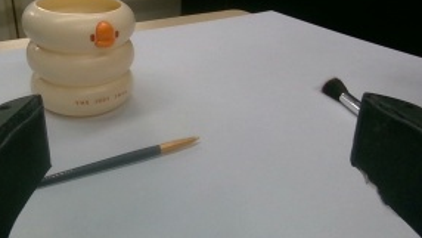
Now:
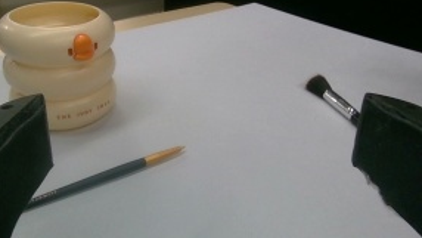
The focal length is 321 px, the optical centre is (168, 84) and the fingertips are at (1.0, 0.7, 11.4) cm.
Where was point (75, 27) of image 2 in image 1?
[98, 15]
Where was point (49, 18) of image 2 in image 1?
[73, 8]
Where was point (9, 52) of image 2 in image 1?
[34, 36]
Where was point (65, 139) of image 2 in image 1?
[82, 125]
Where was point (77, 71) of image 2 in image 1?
[97, 59]
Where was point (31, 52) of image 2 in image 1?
[55, 36]
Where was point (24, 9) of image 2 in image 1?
out of view
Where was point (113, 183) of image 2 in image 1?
[127, 167]
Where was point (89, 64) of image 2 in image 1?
[109, 52]
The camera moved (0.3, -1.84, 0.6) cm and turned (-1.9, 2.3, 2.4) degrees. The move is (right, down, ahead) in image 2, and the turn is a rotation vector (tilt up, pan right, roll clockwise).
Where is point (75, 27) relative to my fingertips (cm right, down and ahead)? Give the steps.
Match in image 1: (98, 15)
Lens distortion: small
Corrected for the turn = (98, 15) rotated by (1.9, -2.3, -2.4) degrees = (81, 6)
Parallax in y = 6 - 27 = -21 px
Pixels from centre = 6 - 84 = -78 px
Depth = (focal length * move down - pixels from centre * move ahead) / parallax = (321 * (-1.84) - (-78) * 0.6) / (-21) = (-590.64 - (-46.8)) / (-21) = -543.84 / (-21) = 25.9 cm
Right of the camera = (x - centre x) * depth / focal length = (75 - 168) * 25.9 / 321 = -7.5 cm
Down from the camera = (y - centre y) * depth / focal length = (27 - 84) * 25.9 / 321 = -4.6 cm
From the fingertips = (right, down, depth) - fingertips = (-7.5, -4.6, 25.9) - (1.0, 0.7, 11.4) = (-8.5, -5.3, 14.5) cm
Would the fingertips close on that exact spot? no
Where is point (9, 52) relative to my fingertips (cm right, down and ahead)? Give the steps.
Match in image 1: (34, 36)
Lens distortion: small
Corrected for the turn = (34, 36) rotated by (1.9, -2.3, -2.4) degrees = (16, 30)
Parallax in y = 30 - 52 = -22 px
Pixels from centre = 30 - 84 = -54 px
Depth = (focal length * move down - pixels from centre * move ahead) / parallax = (321 * (-1.84) - (-54) * 0.6) / (-22) = (-590.64 - (-32.4)) / (-22) = -558.24 / (-22) = 25.4 cm
Right of the camera = (x - centre x) * depth / focal length = (9 - 168) * 25.4 / 321 = -12.6 cm
Down from the camera = (y - centre y) * depth / focal length = (52 - 84) * 25.4 / 321 = -2.5 cm
From the fingertips = (right, down, depth) - fingertips = (-12.6, -2.5, 25.4) - (1.0, 0.7, 11.4) = (-13.6, -3.2, 14.0) cm
Would the fingertips close on that exact spot? no
